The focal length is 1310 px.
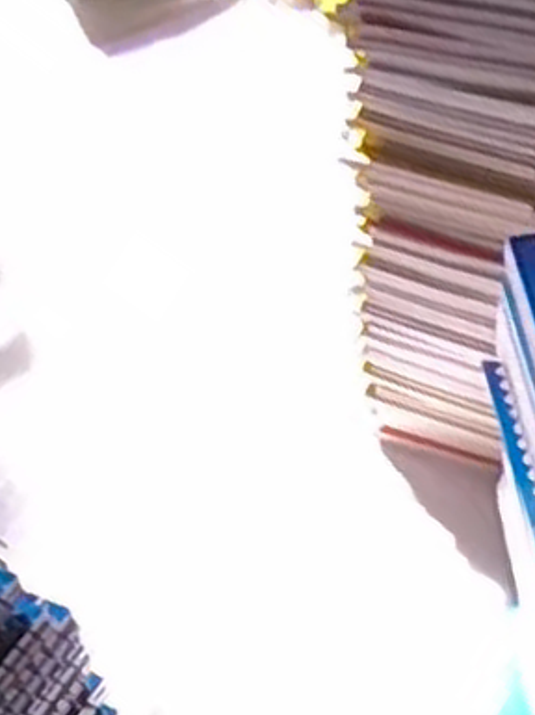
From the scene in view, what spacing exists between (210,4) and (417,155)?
0.42 metres

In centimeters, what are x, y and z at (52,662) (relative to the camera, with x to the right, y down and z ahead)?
(-6.1, 8.7, 38.2)

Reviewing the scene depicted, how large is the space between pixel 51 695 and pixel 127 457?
0.23 m

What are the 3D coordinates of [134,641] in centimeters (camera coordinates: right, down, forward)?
(-5.8, 12.5, 58.5)

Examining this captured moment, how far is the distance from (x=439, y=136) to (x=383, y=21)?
0.04 metres

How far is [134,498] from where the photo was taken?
60.9 cm

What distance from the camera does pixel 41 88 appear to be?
31.32 inches

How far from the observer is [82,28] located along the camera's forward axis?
2.726 ft

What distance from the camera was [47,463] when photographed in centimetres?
58.2

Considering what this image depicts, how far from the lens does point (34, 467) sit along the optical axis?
1.890 feet

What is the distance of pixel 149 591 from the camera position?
60.0 cm

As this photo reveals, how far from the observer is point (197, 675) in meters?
0.60

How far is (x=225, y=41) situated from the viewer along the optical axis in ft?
2.67

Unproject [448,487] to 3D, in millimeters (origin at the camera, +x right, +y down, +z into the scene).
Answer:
(74, 53, 534)

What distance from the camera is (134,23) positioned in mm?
835
